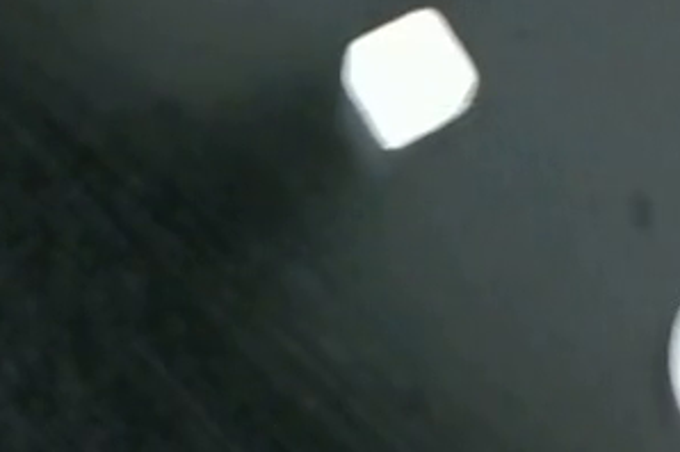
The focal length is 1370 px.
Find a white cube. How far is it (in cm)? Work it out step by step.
Pixel: (409, 74)
Endpoints: (356, 106), (461, 48)
Size in the image = sqrt((461 - 356)**2 + (106 - 48)**2) = 120 px
True size ~ 4.3 cm
Distance from the camera = focal length * true size / size in the image = 1370 * 4.3 / 120 = 49.1 cm
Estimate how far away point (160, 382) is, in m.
0.476
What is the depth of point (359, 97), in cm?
50.8
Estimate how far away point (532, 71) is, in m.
0.524
